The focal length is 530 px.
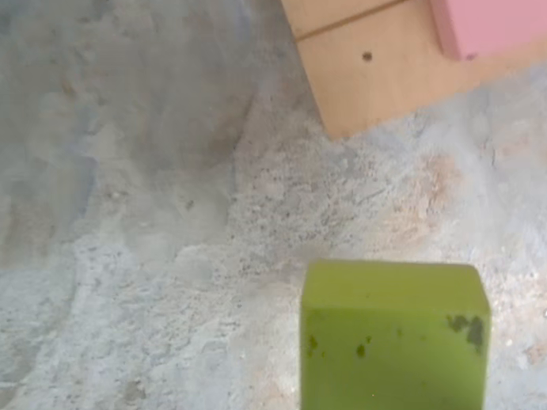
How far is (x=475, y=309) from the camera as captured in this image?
82 mm

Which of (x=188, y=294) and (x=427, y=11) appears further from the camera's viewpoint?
(x=188, y=294)

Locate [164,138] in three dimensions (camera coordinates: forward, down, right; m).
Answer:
(0.148, -0.017, -0.027)

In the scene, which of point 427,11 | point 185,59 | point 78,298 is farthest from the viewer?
point 78,298

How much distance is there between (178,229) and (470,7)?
0.09m

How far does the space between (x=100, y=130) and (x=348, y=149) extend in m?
0.07

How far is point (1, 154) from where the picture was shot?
0.499ft

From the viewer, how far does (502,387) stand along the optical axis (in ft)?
0.53

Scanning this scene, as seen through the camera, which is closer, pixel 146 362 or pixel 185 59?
pixel 185 59

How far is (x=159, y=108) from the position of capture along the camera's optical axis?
0.478 ft

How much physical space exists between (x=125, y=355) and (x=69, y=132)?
6.0 centimetres

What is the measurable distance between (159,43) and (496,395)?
13.9cm

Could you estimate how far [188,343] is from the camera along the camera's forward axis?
0.16 meters

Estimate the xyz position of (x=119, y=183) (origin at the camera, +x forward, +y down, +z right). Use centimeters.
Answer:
(15.2, -0.6, -3.9)

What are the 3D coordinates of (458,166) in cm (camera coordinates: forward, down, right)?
(14.4, -1.0, 5.3)

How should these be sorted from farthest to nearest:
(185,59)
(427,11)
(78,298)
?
(78,298) > (185,59) > (427,11)

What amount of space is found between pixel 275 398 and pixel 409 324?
0.302ft

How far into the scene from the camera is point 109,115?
0.483 feet

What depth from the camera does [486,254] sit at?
0.15m

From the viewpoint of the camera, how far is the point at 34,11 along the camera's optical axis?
141 millimetres

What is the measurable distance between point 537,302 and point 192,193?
106 mm

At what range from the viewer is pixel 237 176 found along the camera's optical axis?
0.15m

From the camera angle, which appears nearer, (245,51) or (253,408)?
(245,51)
